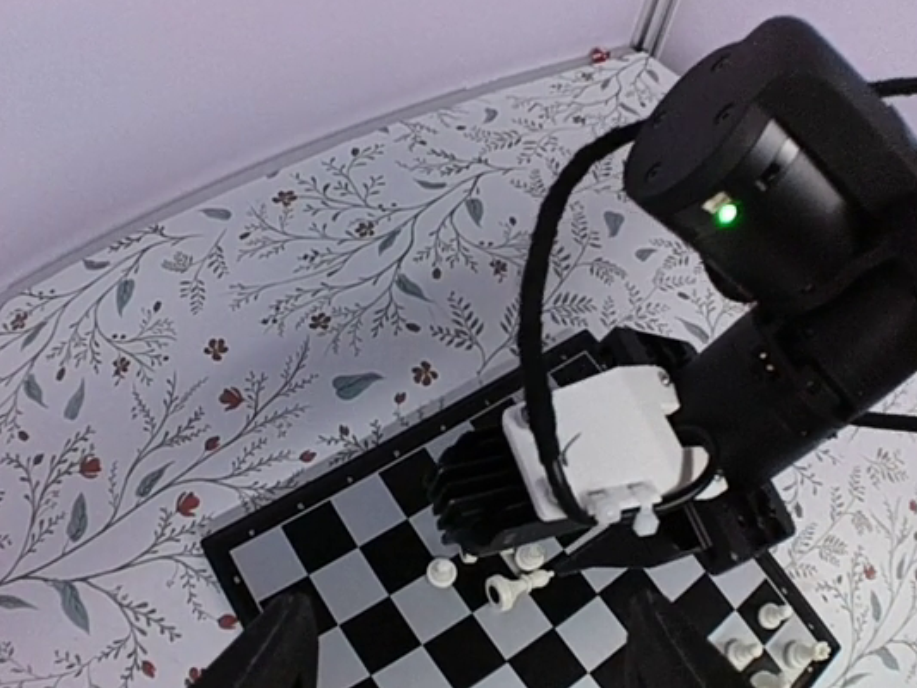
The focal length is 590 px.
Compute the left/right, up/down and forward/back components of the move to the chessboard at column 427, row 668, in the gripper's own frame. left 2.3 cm; down 18.5 cm; forward 10.4 cm
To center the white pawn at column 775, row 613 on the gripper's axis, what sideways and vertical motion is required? right 18.3 cm; down 19.3 cm
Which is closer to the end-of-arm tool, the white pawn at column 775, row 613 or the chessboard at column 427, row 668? the chessboard
